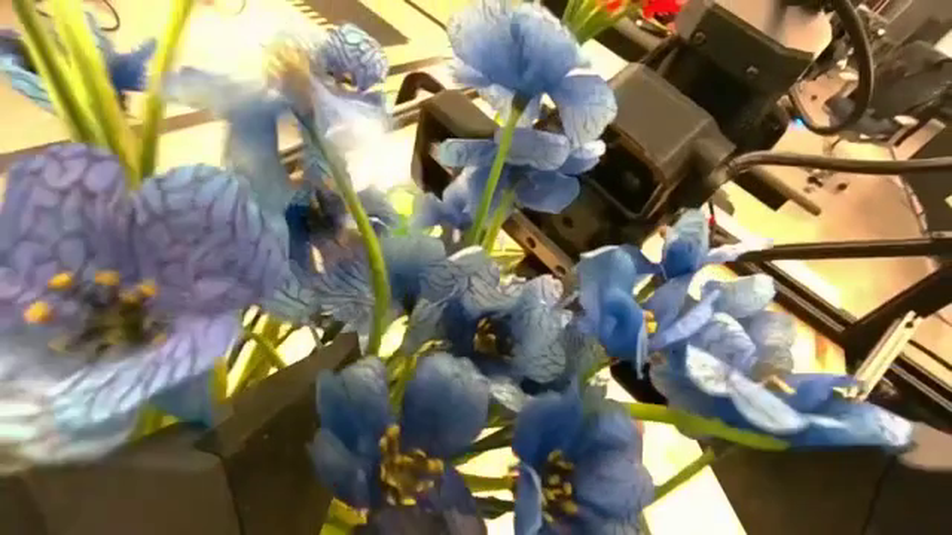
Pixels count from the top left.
- wrist-cam gripper alignment to the blue flower stem at 741,436 (centimetres; use signs: + is left and up): (-3.6, 0.0)
- wrist-cam gripper alignment to the blue blossom at 134,269 (centimetres; use signs: + is left and up): (5.7, 3.3)
- the blue blossom at 134,269 camera range (centimetres): 6.5
